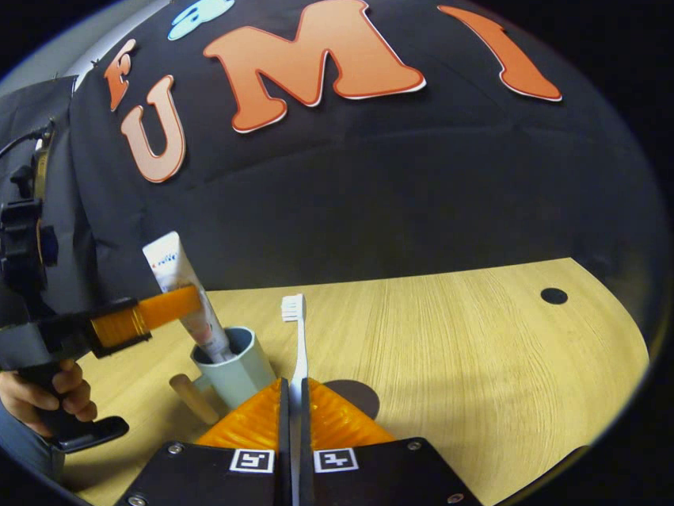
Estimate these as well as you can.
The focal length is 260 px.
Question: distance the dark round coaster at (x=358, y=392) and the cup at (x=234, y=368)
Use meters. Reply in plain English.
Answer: It comes to 0.128 metres.

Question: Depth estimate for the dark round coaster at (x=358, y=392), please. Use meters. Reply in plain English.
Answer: Close to 0.221 metres.

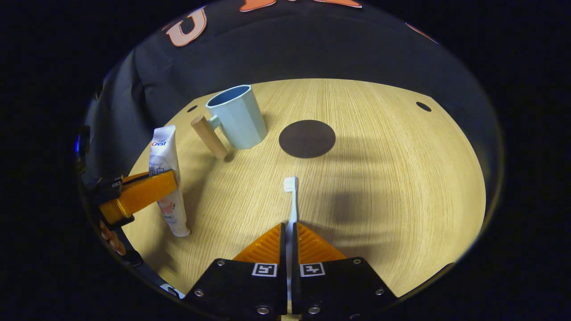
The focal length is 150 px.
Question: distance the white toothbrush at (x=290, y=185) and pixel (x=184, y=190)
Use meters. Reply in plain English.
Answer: It comes to 0.185 metres.

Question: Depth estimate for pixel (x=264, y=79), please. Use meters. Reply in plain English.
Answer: Close to 0.430 metres.

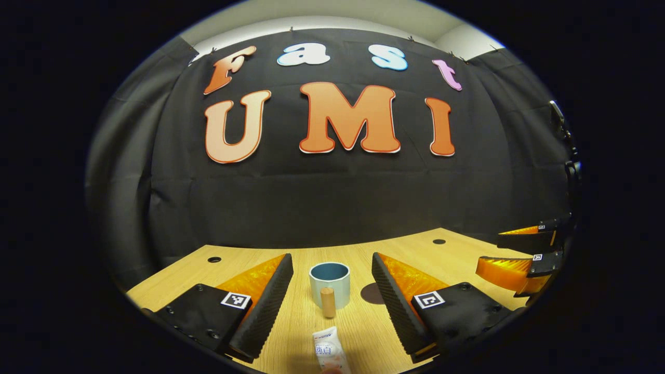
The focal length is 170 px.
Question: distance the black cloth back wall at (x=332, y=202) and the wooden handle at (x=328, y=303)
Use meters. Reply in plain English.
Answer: It comes to 0.433 metres.

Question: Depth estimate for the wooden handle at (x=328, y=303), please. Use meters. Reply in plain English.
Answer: Close to 0.224 metres.

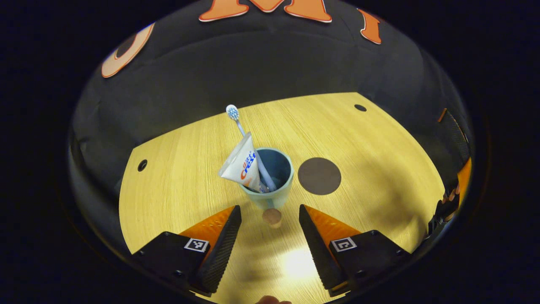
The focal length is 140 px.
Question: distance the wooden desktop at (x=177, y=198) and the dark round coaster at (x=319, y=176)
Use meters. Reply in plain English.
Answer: It comes to 0.391 metres.

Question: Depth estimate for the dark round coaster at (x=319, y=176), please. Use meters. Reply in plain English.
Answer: Close to 0.315 metres.

